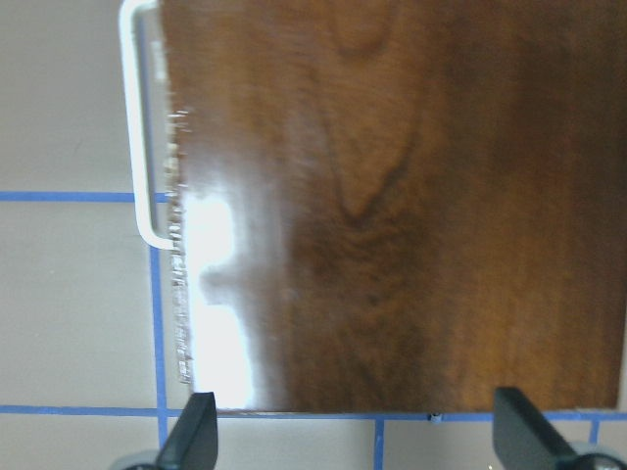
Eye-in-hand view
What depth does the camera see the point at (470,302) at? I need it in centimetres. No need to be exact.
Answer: Its depth is about 26 cm.
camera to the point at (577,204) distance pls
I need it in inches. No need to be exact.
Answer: I'd estimate 10 in.
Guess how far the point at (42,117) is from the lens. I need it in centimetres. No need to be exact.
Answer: 45 cm.
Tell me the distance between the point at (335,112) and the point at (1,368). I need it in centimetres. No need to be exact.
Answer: Just about 48 cm.
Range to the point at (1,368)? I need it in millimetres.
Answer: That's 494 mm.
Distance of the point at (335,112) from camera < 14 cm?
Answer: no
